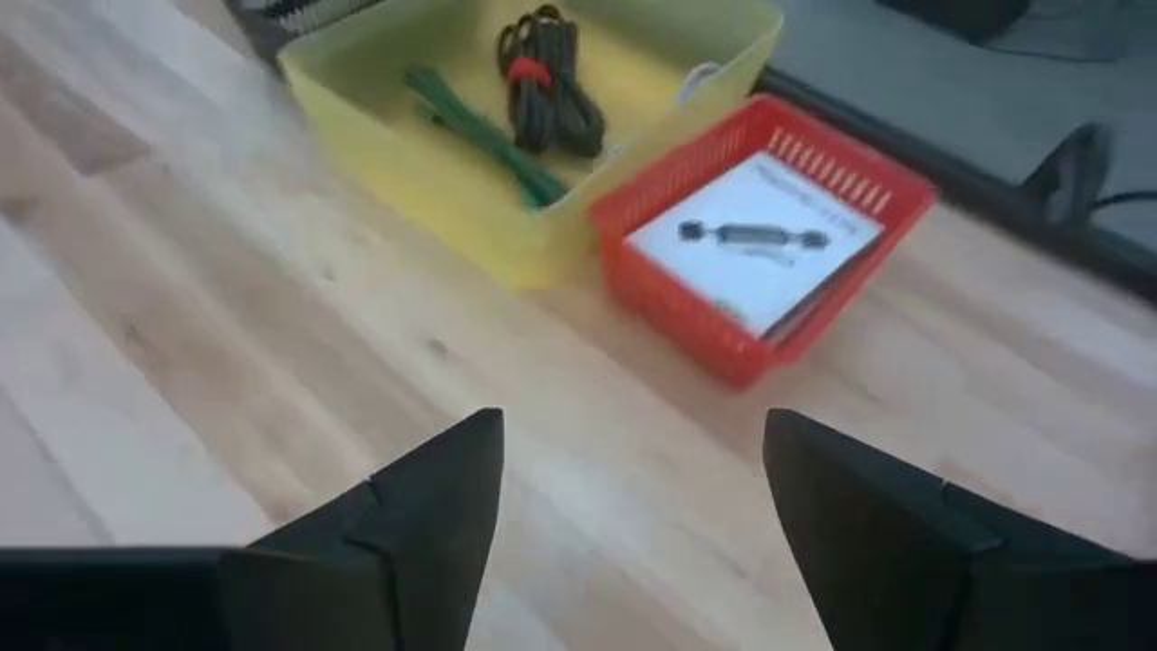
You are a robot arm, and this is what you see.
farther of the red basket and the translucent yellow plastic bin: The translucent yellow plastic bin.
width of the red basket in scene: 11.6 centimeters.
the translucent yellow plastic bin at pixel (x=648, y=38) to the red basket at pixel (x=881, y=188) straight line: 21.8 centimeters.
